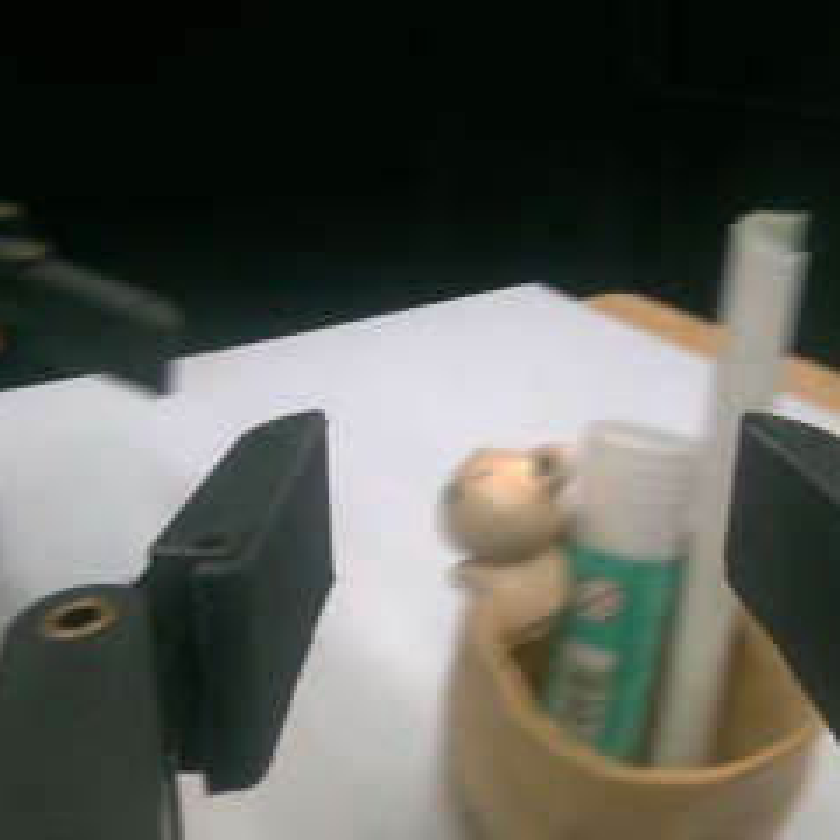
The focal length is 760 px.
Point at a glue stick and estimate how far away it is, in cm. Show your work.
Location: (638, 467)
Edges: (572, 582), (669, 599)
Span in pixels = sqrt((669 - 572)^2 + (599 - 582)^2) = 98 px
Real span ≈ 2.1 cm
Distance from the camera = focal length * real span / span in pixels = 760 * 2.1 / 98 = 16.3 cm
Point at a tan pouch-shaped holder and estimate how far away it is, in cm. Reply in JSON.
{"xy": [537, 789], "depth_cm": 13.5}
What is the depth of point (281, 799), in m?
0.201
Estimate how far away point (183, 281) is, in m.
1.060
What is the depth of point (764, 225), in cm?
15.1
